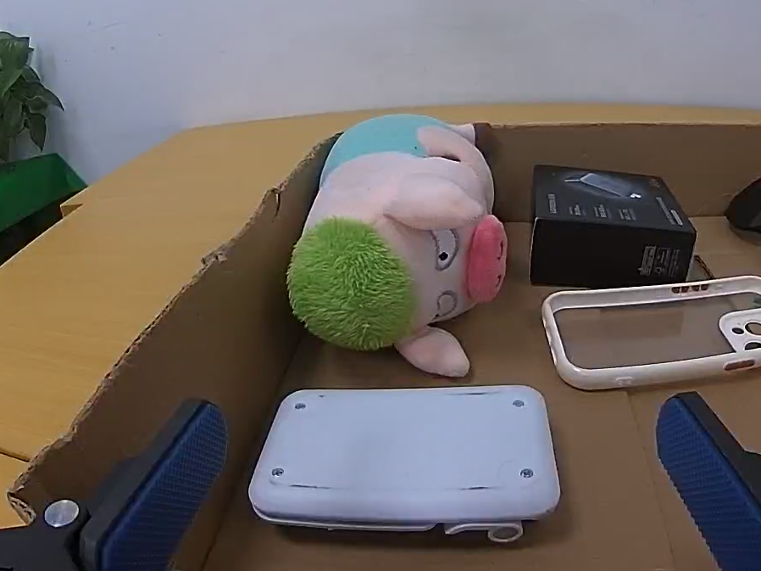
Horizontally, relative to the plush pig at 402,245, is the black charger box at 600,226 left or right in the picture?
Right
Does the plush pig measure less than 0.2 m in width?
Yes
